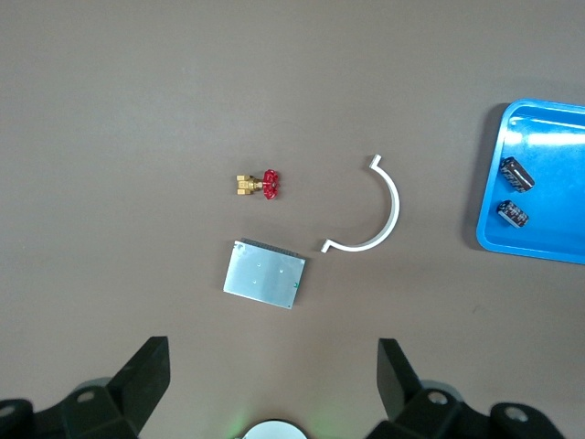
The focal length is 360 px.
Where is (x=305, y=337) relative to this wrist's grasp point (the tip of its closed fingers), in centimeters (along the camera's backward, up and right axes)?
(-53.1, -16.1, 3.1)

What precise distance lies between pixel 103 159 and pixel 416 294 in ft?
2.091

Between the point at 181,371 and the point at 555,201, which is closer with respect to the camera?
the point at 555,201

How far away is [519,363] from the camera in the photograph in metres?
0.693

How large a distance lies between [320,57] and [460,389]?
69.0 centimetres

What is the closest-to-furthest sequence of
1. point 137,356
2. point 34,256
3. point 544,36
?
1. point 137,356
2. point 544,36
3. point 34,256

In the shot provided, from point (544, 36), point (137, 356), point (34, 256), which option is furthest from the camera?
point (34, 256)

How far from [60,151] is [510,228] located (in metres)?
0.840

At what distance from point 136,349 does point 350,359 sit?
1.409 feet

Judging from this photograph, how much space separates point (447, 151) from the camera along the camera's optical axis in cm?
63.0

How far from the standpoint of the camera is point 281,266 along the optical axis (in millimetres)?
638

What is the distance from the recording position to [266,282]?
645mm

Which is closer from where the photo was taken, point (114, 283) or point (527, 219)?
point (527, 219)

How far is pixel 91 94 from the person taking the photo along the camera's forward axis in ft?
2.065

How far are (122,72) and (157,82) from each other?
0.210 feet

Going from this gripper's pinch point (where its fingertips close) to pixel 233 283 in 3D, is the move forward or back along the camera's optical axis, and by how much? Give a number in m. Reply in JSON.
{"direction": "forward", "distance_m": 0.482}

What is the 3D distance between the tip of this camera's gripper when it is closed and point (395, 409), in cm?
6.1

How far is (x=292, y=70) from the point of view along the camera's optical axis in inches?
24.21

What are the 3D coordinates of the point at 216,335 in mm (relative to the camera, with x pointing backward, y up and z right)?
(-699, -221, -157)

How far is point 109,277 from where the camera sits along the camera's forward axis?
26.98 inches

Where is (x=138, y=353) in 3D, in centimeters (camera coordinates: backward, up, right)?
(-13.4, -5.0, -6.0)

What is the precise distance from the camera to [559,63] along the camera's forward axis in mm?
602

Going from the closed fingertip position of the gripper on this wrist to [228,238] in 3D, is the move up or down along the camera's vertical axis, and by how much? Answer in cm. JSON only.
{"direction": "up", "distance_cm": 3.4}

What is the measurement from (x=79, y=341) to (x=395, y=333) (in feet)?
2.069

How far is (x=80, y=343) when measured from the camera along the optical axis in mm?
709

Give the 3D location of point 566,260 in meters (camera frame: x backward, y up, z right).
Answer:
(-0.628, -0.066, 0.485)

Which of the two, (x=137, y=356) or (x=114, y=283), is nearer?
(x=137, y=356)
